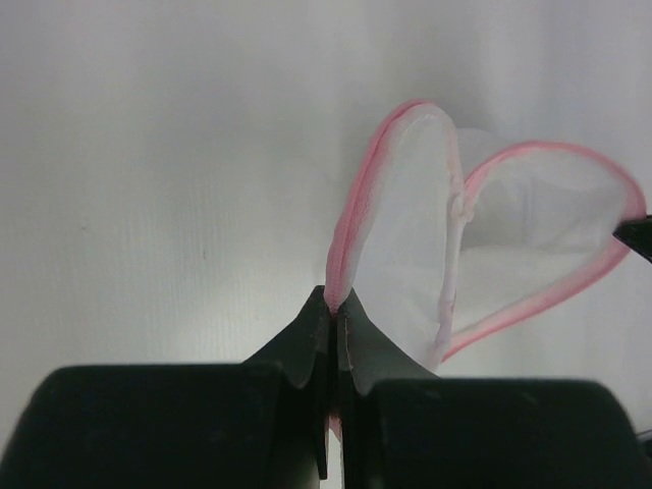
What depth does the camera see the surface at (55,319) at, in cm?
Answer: About 28.3 cm.
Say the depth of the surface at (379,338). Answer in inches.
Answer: About 3.6 in.
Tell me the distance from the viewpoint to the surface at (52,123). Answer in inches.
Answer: About 10.5 in.
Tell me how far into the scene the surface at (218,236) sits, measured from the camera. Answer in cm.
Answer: About 31.0 cm.
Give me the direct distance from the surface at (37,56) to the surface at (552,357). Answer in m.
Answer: About 0.528 m.
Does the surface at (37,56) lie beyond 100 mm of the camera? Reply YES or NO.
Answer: YES.
